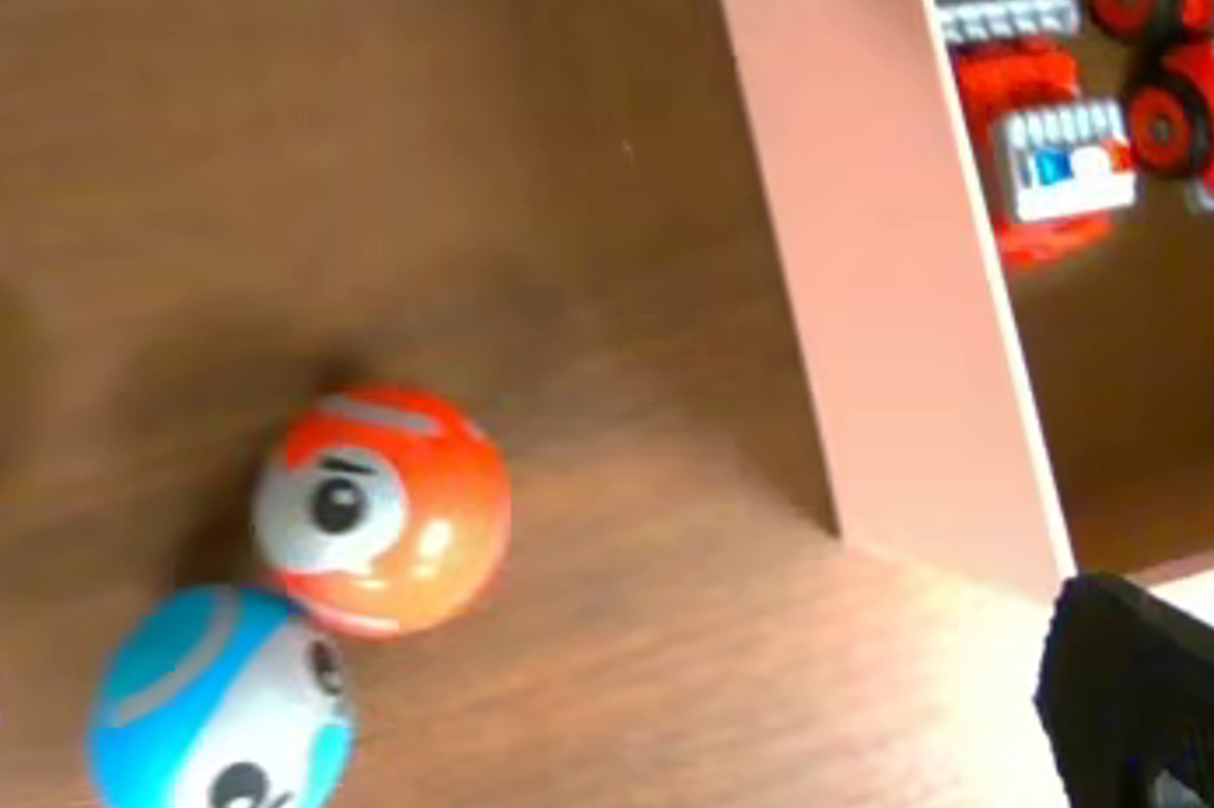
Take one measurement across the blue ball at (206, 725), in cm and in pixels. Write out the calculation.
True size ~ 5.6 cm
Edges: (89, 725), (351, 725)
Apparent size = 351 - 89 = 262 px
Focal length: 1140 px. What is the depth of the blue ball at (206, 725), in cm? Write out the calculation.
Depth = focal length * true size / apparent size = 1140 * 5.6 / 262 = 24.4 cm
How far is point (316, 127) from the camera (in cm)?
31.3
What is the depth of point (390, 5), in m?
0.32
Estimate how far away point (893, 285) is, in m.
0.27
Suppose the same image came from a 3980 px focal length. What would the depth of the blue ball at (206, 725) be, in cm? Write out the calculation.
Depth = focal length * true size / apparent size = 3980 * 5.6 / 262 = 85.1 cm
